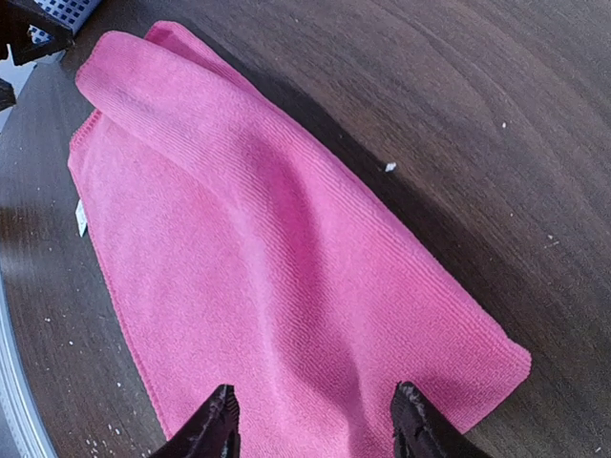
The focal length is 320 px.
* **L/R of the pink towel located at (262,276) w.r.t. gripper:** Left
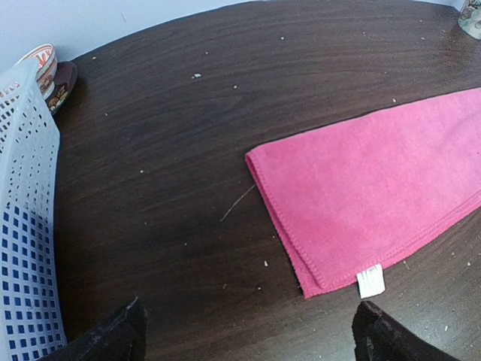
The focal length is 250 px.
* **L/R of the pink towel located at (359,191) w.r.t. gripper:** Right
